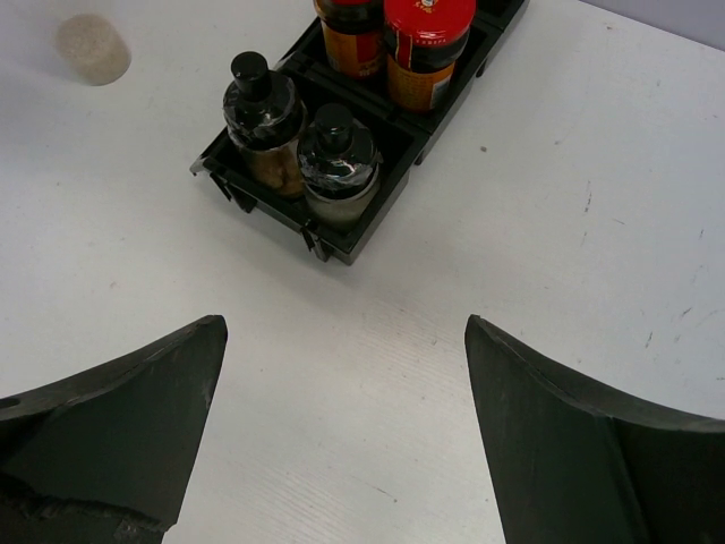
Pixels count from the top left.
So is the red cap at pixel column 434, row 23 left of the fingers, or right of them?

right

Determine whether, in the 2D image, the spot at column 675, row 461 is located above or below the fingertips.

below

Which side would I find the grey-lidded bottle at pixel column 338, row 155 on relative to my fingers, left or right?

left

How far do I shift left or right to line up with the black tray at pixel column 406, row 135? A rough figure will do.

right: 4 centimetres

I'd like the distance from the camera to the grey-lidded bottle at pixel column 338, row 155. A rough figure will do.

30 centimetres

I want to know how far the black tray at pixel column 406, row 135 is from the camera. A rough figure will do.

36 centimetres

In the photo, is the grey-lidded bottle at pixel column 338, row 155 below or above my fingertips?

above

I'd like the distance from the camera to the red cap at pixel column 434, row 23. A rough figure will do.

31 centimetres

